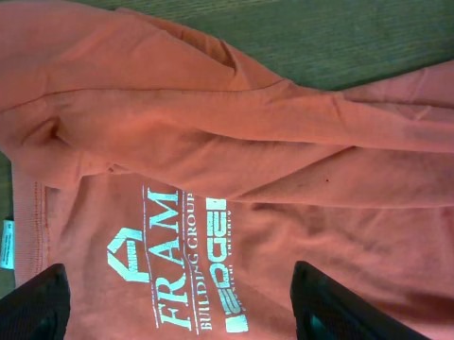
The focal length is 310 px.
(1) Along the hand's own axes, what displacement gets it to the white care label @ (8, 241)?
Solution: left: 12.4 cm, down: 6.9 cm, forward: 10.1 cm
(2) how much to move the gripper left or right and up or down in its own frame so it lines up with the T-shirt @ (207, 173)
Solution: right: 1.8 cm, down: 2.3 cm
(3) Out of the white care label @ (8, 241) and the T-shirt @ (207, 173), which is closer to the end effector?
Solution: T-shirt
